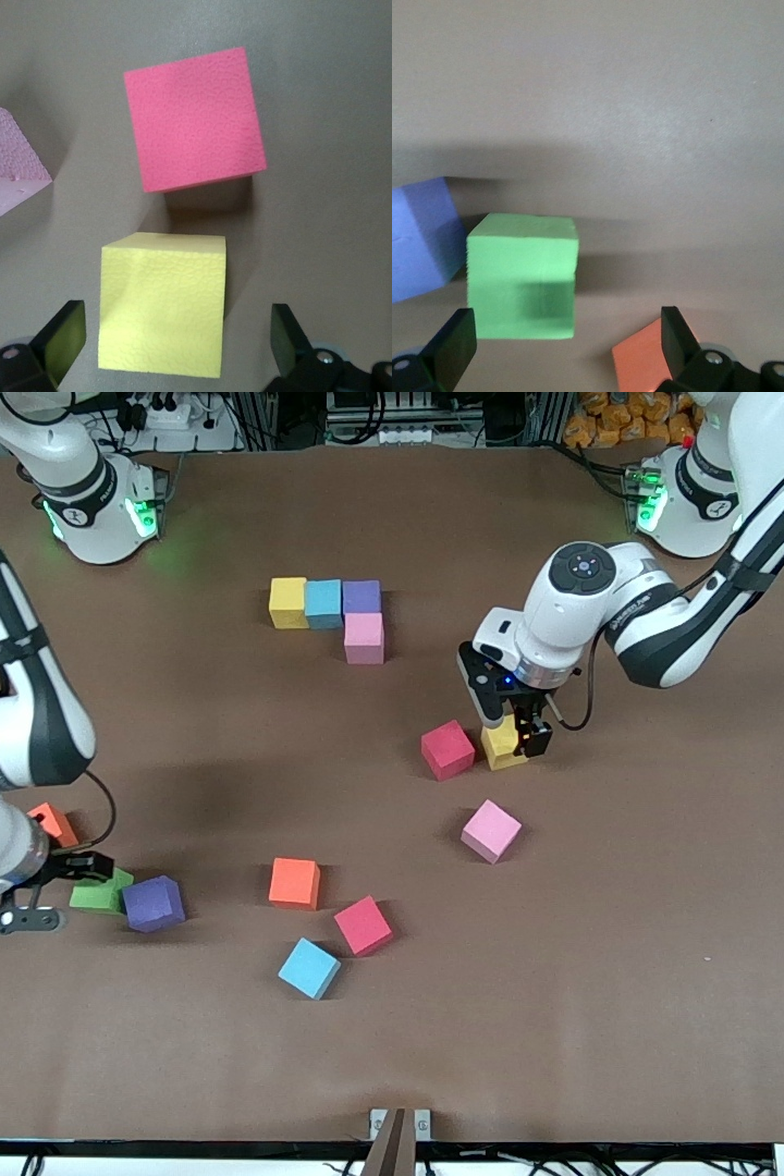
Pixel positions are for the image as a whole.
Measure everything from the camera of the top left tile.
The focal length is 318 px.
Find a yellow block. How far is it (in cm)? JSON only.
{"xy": [163, 303], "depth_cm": 14.9}
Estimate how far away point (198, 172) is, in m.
0.151
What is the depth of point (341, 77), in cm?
20.3
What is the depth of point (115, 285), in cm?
15.0
